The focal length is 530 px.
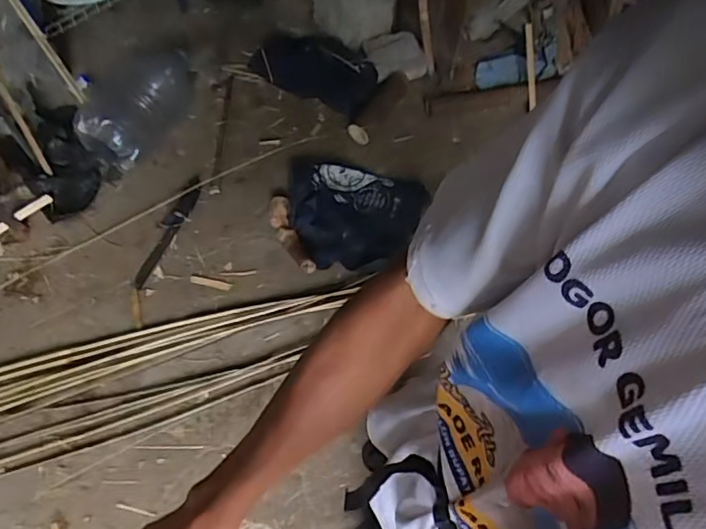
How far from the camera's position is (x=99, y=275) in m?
1.584

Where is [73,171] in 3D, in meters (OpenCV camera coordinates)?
(-0.907, -0.301, 1.708)

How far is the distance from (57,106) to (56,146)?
0.259 meters

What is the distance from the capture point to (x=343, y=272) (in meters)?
1.587

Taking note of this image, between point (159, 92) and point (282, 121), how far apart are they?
1.360 ft

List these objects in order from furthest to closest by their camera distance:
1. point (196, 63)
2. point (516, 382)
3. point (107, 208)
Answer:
point (196, 63) → point (107, 208) → point (516, 382)

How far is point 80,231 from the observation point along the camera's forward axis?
5.385 feet

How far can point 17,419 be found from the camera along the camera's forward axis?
1357 mm

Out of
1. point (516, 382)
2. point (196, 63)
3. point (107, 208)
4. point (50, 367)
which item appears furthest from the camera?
point (196, 63)

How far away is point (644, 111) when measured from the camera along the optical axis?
0.750 feet

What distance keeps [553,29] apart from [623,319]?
6.325ft

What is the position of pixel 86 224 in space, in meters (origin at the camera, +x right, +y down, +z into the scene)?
(-0.841, -0.127, 1.659)

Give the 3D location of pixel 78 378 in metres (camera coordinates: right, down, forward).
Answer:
(-0.746, 0.311, 1.421)

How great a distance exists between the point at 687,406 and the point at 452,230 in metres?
0.185

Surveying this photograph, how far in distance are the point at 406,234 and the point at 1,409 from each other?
4.001 feet

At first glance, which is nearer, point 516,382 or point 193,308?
point 516,382

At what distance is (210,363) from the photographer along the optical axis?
1.462m

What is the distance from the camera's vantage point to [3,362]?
145.3cm

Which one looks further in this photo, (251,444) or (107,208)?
(107,208)

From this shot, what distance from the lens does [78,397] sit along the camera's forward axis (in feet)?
4.588

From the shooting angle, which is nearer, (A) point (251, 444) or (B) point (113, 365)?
(A) point (251, 444)

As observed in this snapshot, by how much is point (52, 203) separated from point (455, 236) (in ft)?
5.350

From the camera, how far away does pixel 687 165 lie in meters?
0.212
